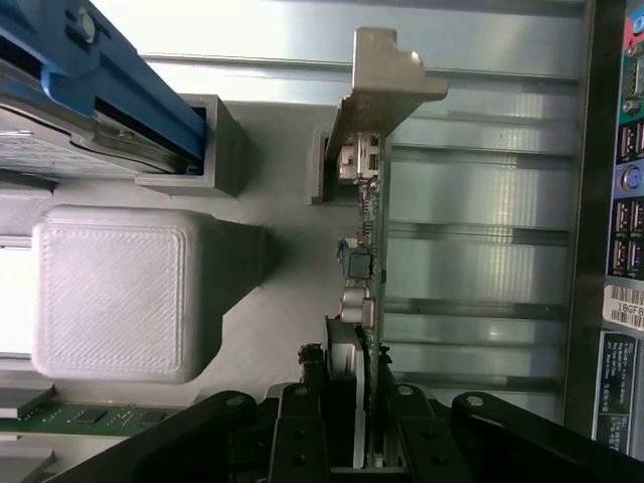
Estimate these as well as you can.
distance from the point at <590, 182> to the large grey block at <111, 292> is roughly 21.0 centimeters
The distance from the camera to the narrow green memory stick at <91, 415> is 19.0 centimeters.
Of the point at <43, 361> and the tray at <292, 262>, the shallower in depth is the point at <43, 361>.
The large grey block at <111, 292> is at a depth of 6.1 centimeters.
The point at <590, 182> appears at a camera distance of 18.9 centimeters.
The distance between the lens and the point at <384, 392> is 11.6 centimeters.
Compared with the point at <109, 253>, the gpu at <367, 272> is farther from the lens by 7.2 centimeters.
